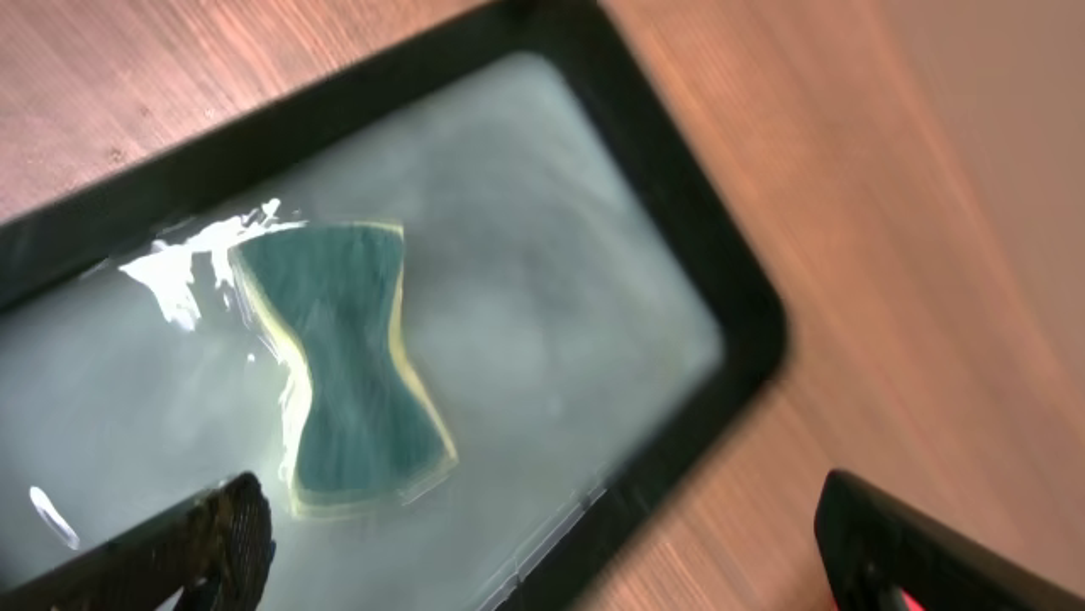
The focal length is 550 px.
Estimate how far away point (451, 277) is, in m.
0.217
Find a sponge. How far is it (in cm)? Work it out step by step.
Pixel: (370, 450)
Edges: (311, 226), (377, 502)
Size in pixels = √((377 − 311)² + (502 − 226)²) = 284 px
Real size ≈ 8.7 cm
Distance = focal length × real size ÷ size in pixels = 550 × 8.7 ÷ 284 = 16.8 cm
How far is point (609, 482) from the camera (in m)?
0.231
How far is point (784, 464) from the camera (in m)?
0.281
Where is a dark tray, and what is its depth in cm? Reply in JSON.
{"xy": [104, 219], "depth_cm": 15.7}
